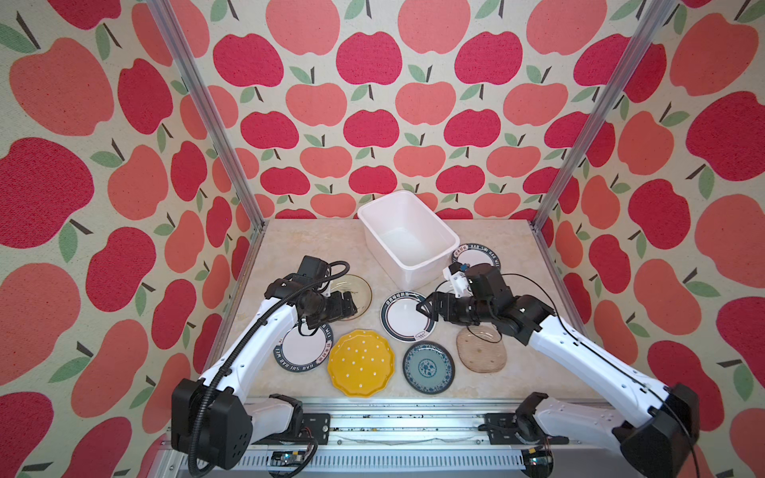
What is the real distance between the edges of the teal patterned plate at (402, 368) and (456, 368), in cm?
15.4
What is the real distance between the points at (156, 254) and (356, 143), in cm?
67.0
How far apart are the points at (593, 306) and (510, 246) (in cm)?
33.7
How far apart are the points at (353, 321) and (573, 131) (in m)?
0.959
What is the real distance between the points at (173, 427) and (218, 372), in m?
0.090
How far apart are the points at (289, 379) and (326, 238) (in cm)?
55.1
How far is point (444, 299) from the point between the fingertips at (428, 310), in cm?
9.6
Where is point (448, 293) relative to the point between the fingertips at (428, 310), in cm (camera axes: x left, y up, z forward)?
-2.9, 5.8, -9.4
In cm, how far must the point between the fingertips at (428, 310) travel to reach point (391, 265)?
19.6
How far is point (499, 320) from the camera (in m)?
0.553
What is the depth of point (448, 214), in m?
1.252
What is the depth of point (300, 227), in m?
1.224
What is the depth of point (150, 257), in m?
0.697
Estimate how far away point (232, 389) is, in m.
0.414
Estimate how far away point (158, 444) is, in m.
0.735
